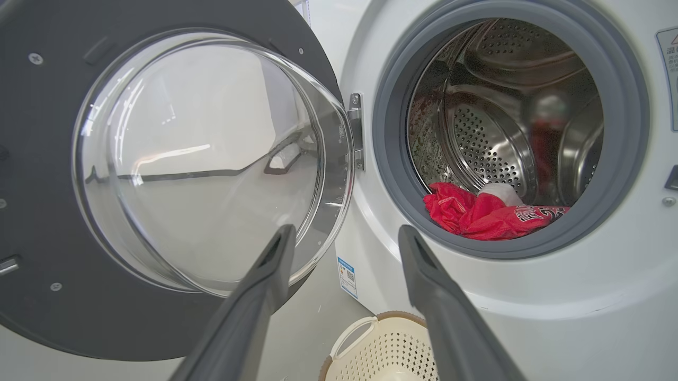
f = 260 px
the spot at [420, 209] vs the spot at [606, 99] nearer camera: The spot at [606, 99]
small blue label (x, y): [346, 274]
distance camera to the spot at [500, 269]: 346 mm
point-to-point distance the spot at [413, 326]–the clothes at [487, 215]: 240 mm
